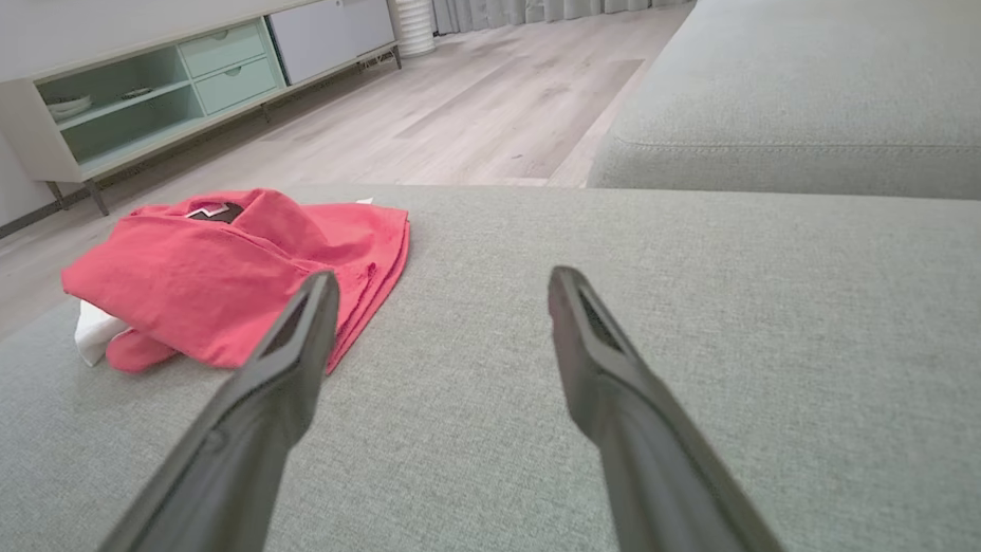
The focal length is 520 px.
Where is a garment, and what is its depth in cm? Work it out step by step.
Position in the image: (198, 279)
Edge pixels: (62, 280), (395, 280)
Apparent size = 395 - 62 = 333 px
True size ≈ 19.9 cm
Depth = focal length · true size / apparent size = 520 · 19.9 / 333 = 31.1 cm
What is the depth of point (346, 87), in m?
3.01
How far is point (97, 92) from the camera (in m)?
1.87
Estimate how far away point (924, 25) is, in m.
0.64
